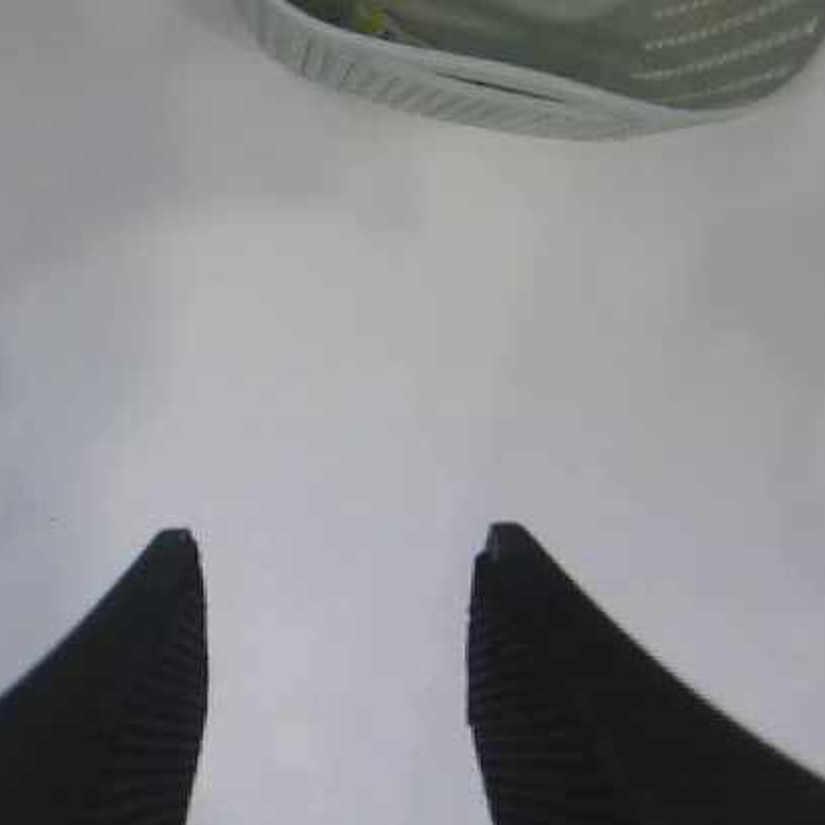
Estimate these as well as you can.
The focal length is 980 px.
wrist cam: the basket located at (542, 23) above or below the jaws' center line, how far up: 3.7 centimeters
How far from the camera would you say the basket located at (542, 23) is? 31.8 centimeters
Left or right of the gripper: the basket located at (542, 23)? right
